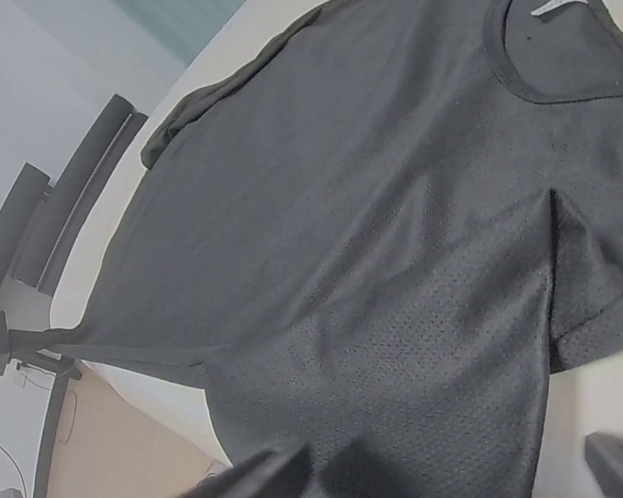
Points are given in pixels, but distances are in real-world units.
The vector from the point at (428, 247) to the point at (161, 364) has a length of 8.3 in.
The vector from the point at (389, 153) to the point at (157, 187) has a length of 14.8 in.
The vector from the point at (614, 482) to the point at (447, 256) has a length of 3.9 in.
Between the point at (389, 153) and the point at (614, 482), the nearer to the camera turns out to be the point at (614, 482).
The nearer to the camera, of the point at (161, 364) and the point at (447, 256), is the point at (447, 256).
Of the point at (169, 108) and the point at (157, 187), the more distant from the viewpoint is the point at (169, 108).
